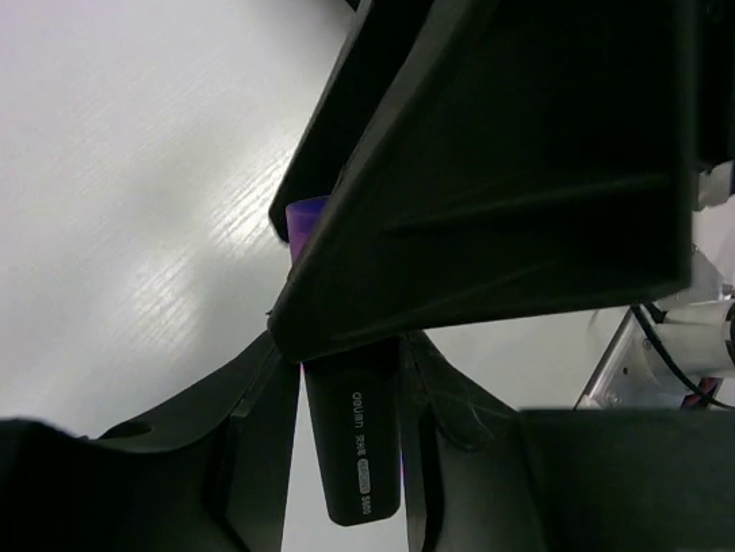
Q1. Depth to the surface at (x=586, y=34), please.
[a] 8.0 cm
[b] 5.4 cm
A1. a

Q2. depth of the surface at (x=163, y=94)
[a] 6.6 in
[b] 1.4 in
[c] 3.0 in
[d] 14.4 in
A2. d

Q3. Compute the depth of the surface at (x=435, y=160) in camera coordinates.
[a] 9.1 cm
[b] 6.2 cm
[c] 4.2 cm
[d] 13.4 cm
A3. a

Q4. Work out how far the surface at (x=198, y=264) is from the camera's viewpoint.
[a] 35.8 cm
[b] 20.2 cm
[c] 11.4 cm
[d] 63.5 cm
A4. a

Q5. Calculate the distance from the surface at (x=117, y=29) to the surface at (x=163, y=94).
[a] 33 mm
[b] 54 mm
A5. b

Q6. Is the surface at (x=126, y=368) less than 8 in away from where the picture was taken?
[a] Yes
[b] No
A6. b

